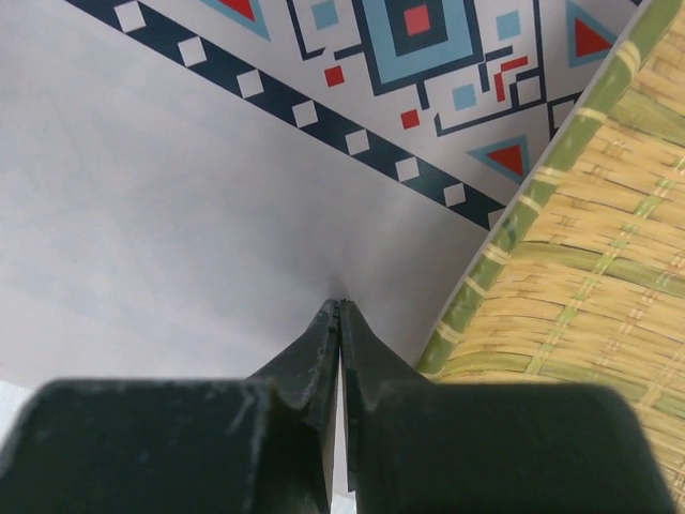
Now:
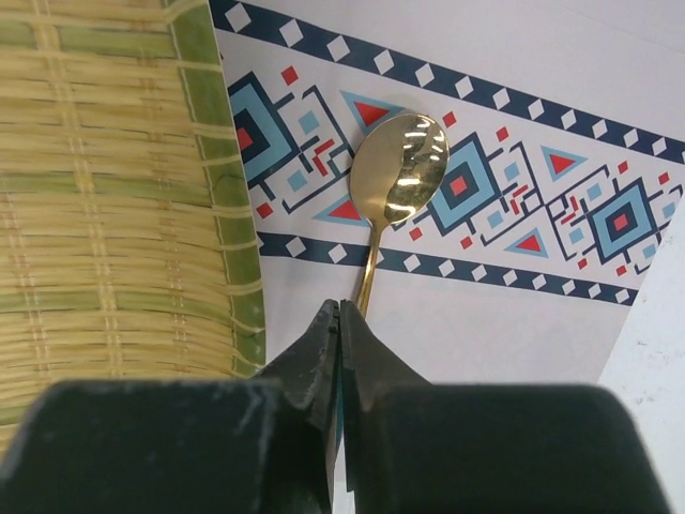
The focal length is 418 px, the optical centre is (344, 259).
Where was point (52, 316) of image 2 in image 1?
hidden
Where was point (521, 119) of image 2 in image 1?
out of view
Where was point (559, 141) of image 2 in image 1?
out of view
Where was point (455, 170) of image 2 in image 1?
out of view
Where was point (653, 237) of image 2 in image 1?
out of view
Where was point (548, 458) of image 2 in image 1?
on the gripper
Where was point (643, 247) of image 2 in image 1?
out of view
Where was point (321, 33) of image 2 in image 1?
out of view
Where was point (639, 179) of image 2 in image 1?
out of view
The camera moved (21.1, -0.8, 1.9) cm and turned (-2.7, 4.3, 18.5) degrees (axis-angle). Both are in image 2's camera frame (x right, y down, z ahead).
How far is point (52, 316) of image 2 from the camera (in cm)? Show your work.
Same point in image 1: hidden, so can't triangulate
Depth by eye ≈ 15.3 cm
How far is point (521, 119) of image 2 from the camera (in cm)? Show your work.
Same point in image 1: out of view, so can't triangulate
Depth by eye ≈ 18.1 cm
